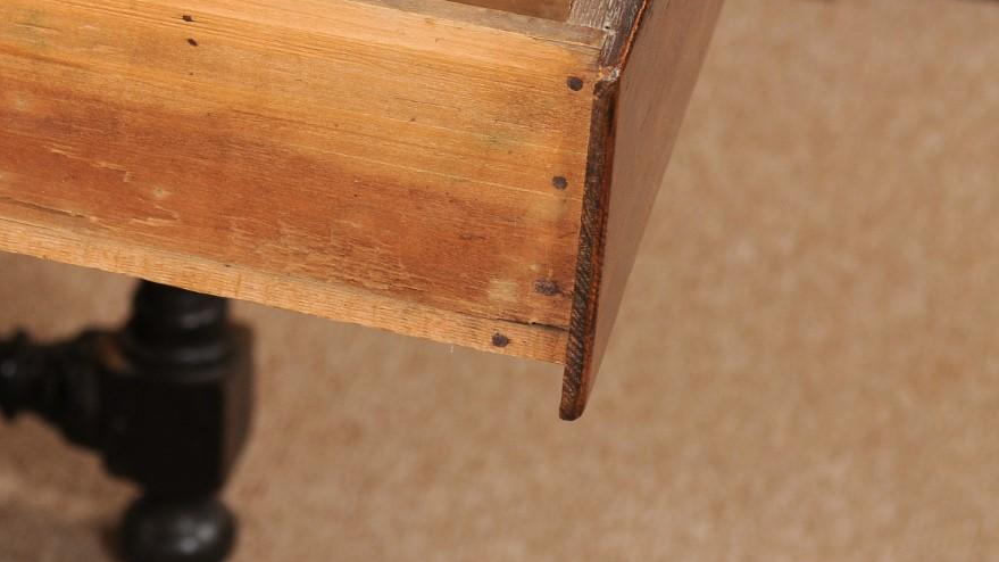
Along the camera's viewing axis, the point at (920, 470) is 201 centimetres out.
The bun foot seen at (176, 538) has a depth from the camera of 191 centimetres.
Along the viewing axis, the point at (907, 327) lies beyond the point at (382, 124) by 88 centimetres.
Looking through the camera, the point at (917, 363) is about 210 centimetres away.
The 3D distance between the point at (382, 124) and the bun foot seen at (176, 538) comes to 71 centimetres.
